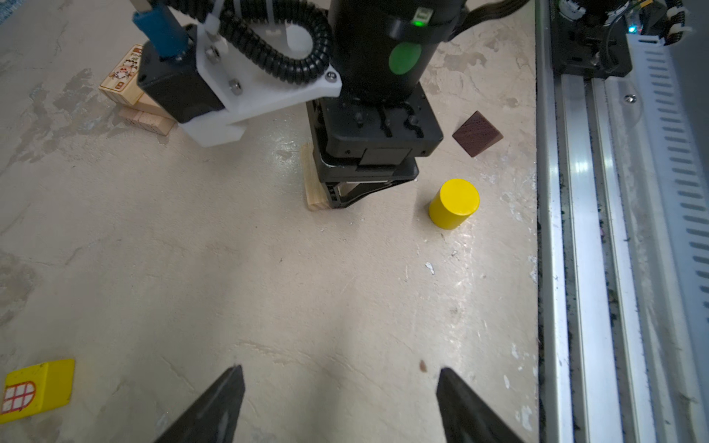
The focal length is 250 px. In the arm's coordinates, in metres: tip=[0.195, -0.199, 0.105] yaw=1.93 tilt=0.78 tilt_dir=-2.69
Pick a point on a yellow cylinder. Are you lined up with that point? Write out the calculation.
Yellow cylinder: pixel (456, 202)
Going straight down, the gripper lands at: (350, 327)
Error right in the picture ≈ 0.085 m
Error up in the picture ≈ 0.084 m
Picture right, in the arm's axes = (cos(yaw), sin(yaw)) = (cos(1.93), sin(1.93)) = (-0.352, 0.936)
Picture up, in the arm's axes = (-sin(yaw), cos(yaw)) = (-0.936, -0.352)
Move = error right * picture right + error up * picture up = 0.085 * (-0.352, 0.936) + 0.084 * (-0.936, -0.352) = (-0.109, 0.050) m
New position = tip + move = (0.195, -0.199) + (-0.109, 0.050) = (0.086, -0.149) m
Distance to move = sqrt((-0.109)^2 + 0.050^2) = 0.120 m
Lined up (within 0.02 m)? 0.120 >= 0.02, so no
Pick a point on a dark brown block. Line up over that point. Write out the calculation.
Dark brown block: pixel (476, 136)
Going straight down, the gripper lands at: (350, 327)
Error right in the picture ≈ 0.124 m
Error up in the picture ≈ 0.155 m
Picture right, in the arm's axes = (cos(yaw), sin(yaw)) = (cos(1.93), sin(1.93)) = (-0.352, 0.936)
Picture up, in the arm's axes = (-sin(yaw), cos(yaw)) = (-0.936, -0.352)
Move = error right * picture right + error up * picture up = 0.124 * (-0.352, 0.936) + 0.155 * (-0.936, -0.352) = (-0.189, 0.062) m
New position = tip + move = (0.195, -0.199) + (-0.189, 0.062) = (0.006, -0.137) m
Distance to move = sqrt((-0.189)^2 + 0.062^2) = 0.199 m
Lined up before moving (within 0.02 m)? 0.199 >= 0.02, so no
